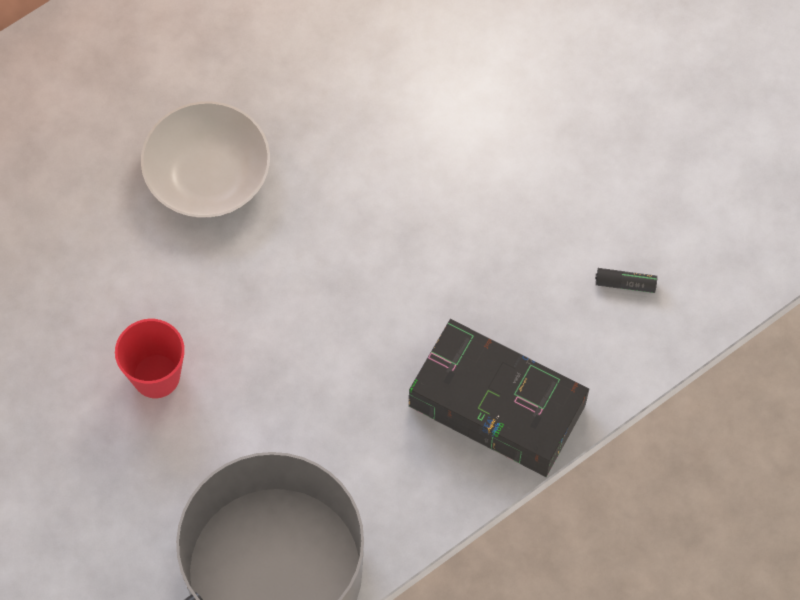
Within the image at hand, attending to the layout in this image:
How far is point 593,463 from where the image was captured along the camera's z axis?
3.55m

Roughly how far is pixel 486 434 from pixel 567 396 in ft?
0.33

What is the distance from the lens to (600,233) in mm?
2690

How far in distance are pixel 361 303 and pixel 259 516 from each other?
0.930 feet

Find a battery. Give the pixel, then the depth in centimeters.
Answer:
[626,280], 264.5 centimeters

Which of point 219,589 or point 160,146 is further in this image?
point 160,146

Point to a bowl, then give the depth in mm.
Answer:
(205, 159), 2720 mm

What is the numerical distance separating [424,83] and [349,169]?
0.15 m

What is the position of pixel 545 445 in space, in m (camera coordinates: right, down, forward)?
(0.161, 0.161, 2.526)

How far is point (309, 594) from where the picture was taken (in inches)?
99.00

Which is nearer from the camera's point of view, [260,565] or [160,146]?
[260,565]

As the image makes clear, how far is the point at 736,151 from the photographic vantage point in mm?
2732

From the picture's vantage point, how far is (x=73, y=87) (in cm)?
276.1

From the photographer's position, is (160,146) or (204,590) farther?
(160,146)

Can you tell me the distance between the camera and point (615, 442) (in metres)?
3.56

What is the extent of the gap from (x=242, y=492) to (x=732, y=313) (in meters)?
0.61

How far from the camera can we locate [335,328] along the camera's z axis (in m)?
2.64

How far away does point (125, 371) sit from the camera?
8.375 feet

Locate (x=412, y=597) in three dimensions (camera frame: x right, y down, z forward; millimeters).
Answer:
(19, 453, 3467)
